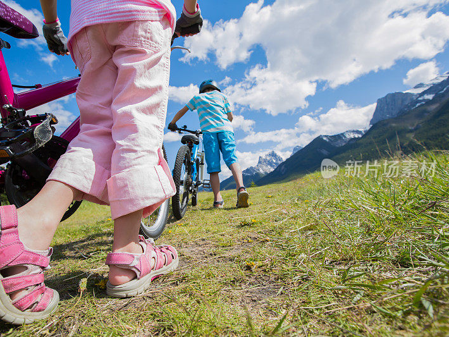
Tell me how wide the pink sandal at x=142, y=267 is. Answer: approximately 84 mm
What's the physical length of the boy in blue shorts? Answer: approximately 963 mm
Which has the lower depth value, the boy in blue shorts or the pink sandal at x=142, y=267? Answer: the pink sandal
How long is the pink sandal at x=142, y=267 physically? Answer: approximately 193 mm
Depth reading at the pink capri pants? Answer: approximately 669 mm
